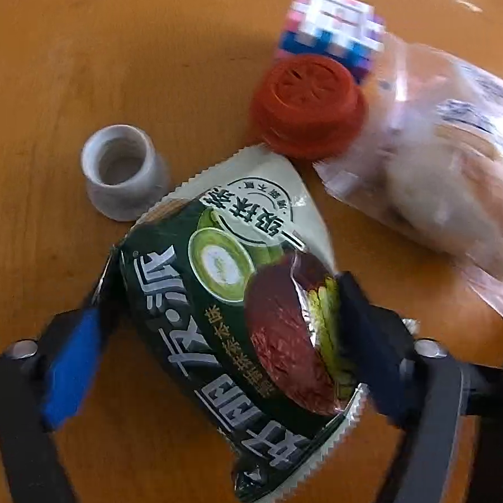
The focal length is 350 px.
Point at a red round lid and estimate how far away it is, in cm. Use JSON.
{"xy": [308, 107], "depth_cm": 10.5}
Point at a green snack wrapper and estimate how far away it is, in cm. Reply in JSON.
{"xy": [227, 269], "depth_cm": 8.4}
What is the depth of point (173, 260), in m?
0.085
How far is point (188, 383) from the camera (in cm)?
8.0
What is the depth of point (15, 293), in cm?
10.9
